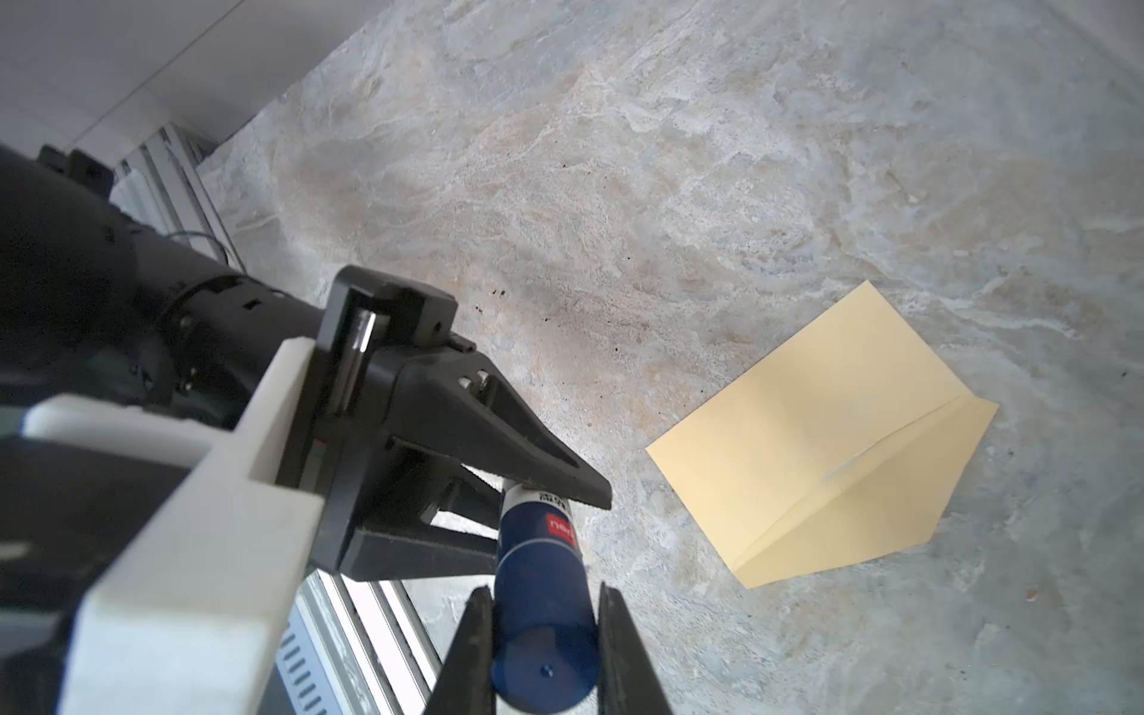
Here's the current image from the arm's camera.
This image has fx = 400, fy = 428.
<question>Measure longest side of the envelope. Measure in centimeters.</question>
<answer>about 22.1 centimeters</answer>
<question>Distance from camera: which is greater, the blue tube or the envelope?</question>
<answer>the envelope</answer>
